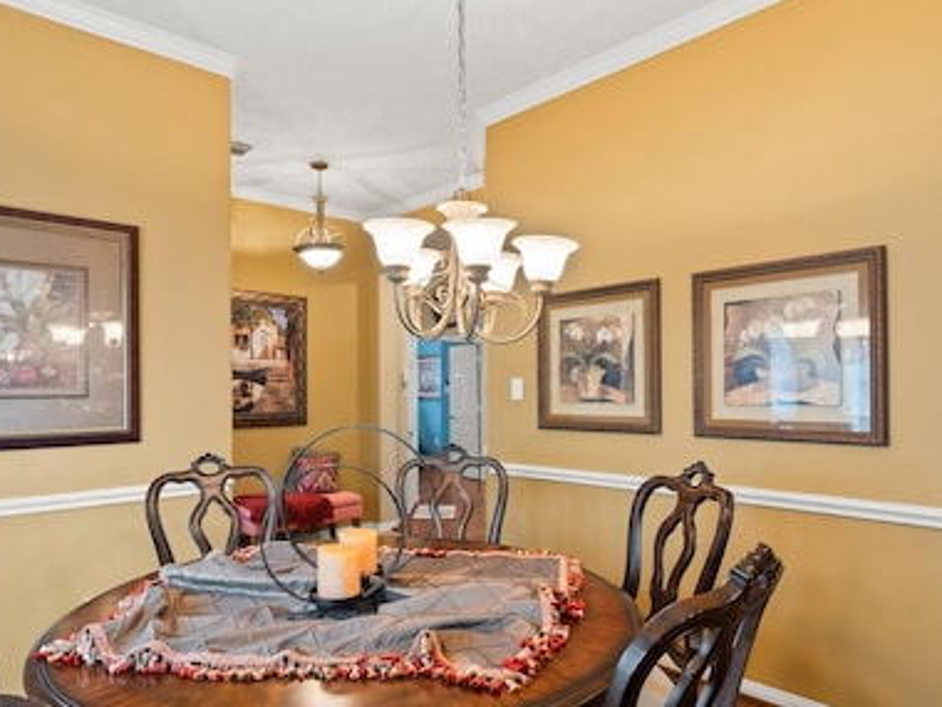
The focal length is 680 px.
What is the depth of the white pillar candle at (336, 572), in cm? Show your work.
Edges: (337, 543), (337, 601)
Real span ≈ 13.3 cm
Span in pixels = 601 - 543 = 58 px
Depth = focal length · real span / span in pixels = 680 · 13.3 / 58 = 155.9 cm
